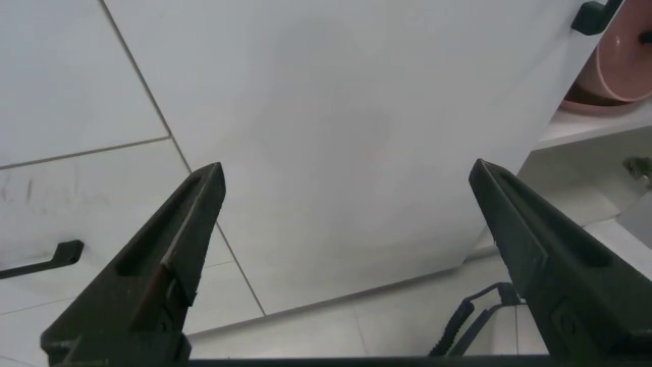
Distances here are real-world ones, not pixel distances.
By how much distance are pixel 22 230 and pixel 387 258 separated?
443 mm

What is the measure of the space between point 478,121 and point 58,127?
0.352m

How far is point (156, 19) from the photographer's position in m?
0.191

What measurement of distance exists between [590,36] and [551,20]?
0.115 feet

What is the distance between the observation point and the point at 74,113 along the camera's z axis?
0.223 metres

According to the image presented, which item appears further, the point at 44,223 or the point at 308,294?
the point at 308,294

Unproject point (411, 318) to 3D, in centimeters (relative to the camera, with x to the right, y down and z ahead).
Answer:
(17.7, 26.5, 69.1)

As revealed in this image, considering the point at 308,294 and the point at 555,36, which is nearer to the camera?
the point at 555,36

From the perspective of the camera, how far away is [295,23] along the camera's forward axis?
213 millimetres

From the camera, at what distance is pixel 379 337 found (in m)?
0.668

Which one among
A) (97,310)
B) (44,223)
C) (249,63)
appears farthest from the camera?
(44,223)

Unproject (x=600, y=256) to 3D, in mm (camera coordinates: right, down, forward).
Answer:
(66, 16, 80)

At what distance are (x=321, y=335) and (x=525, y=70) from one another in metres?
0.581

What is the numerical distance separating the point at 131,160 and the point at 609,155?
83.9 centimetres

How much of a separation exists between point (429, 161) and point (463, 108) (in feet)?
0.228

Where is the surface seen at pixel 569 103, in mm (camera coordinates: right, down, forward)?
(329, -116, 445)

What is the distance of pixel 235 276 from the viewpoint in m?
0.456

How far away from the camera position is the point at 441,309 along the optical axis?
0.700 metres

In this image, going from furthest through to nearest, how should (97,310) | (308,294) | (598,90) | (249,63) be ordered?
(308,294) > (598,90) > (249,63) > (97,310)

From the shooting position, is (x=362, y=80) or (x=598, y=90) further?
(x=598, y=90)

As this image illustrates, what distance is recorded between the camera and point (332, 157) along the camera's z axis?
318mm

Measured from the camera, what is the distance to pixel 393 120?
0.300m

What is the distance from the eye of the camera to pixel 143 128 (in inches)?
9.64
